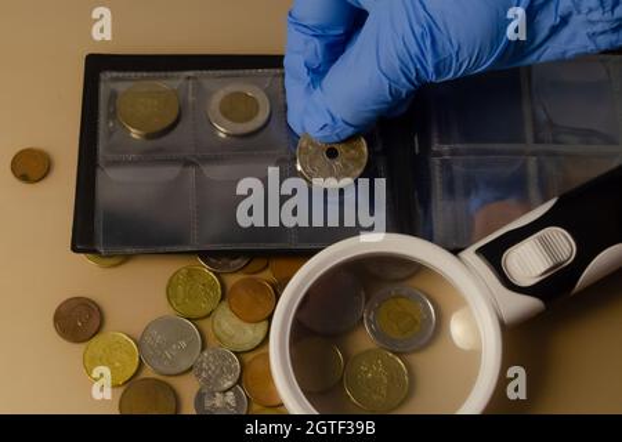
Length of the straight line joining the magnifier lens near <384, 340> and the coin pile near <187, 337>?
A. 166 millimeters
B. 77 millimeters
B
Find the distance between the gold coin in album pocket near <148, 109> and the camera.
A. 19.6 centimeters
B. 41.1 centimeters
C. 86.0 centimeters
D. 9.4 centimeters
B
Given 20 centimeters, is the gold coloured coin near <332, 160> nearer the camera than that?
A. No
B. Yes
A
